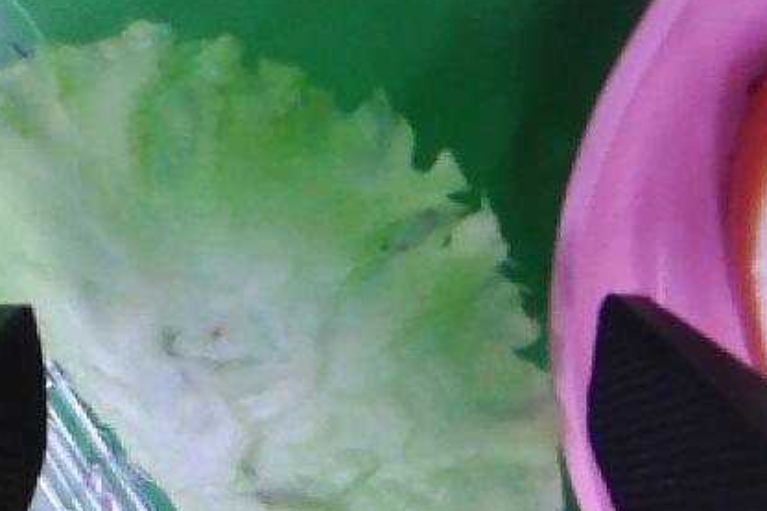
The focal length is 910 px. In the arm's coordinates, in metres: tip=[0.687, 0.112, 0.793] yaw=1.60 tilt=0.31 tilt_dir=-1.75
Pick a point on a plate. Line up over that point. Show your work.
Plate: pixel (657, 185)
Where the gripper would land: (331, 331)
Gap right in the image ≈ 0.044 m
Gap up in the image ≈ 0.018 m
Image right, in the arm's axes = (cos(yaw), sin(yaw)) = (cos(1.60), sin(1.60)) = (-0.029, 1.000)
Image up, in the arm's axes = (-sin(yaw), cos(yaw)) = (-1.000, -0.029)
Move = gap right × image right + gap up × image up = 0.044 × (-0.029, 1.000) + 0.018 × (-1.000, -0.029) = (-0.019, 0.043) m
Goal = tip + move = (0.687, 0.112) + (-0.019, 0.043) = (0.668, 0.155) m
Length of the move = √((-0.019)² + 0.043²) = 0.047 m
Lined up to begin with (within 0.02 m)? 0.047 ≥ 0.02, so no
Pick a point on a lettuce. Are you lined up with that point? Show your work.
Lettuce: pixel (264, 331)
Where the gripper would land: (331, 331)
Gap right in the image ≈ -0.009 m
Gap up in the image ≈ -0.001 m
Image right, in the arm's axes = (cos(yaw), sin(yaw)) = (cos(1.60), sin(1.60)) = (-0.029, 1.000)
Image up, in the arm's axes = (-sin(yaw), cos(yaw)) = (-1.000, -0.029)
Move = gap right × image right + gap up × image up = -0.009 × (-0.029, 1.000) + (-0.001) × (-1.000, -0.029) = (0.001, -0.009) m
Goal = tip + move = (0.687, 0.112) + (0.001, -0.009) = (0.688, 0.103) m
Length of the move = √(0.001² + (-0.009)²) = 0.009 m
Lined up (within 0.02 m)? 0.009 < 0.02, so yes
